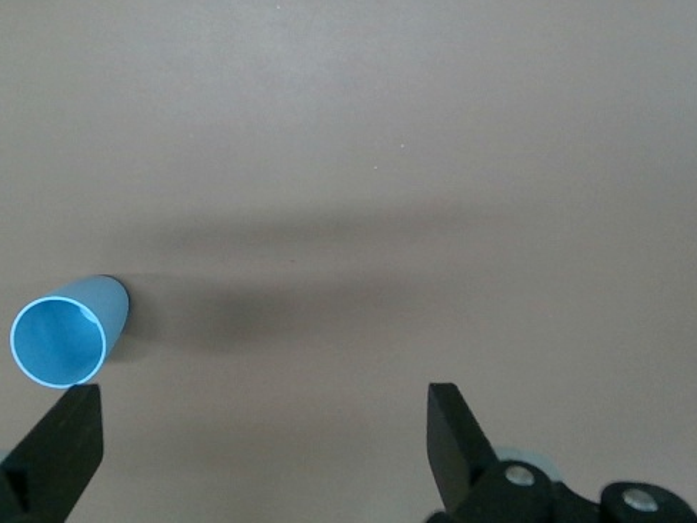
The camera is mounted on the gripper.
Input: How far is the cup near (66, 330) from me, looking through this camera?
Output: ~52.1 centimeters.
Input: Is the cup near (66, 330) to the gripper's left or to its right?
Output: Left.
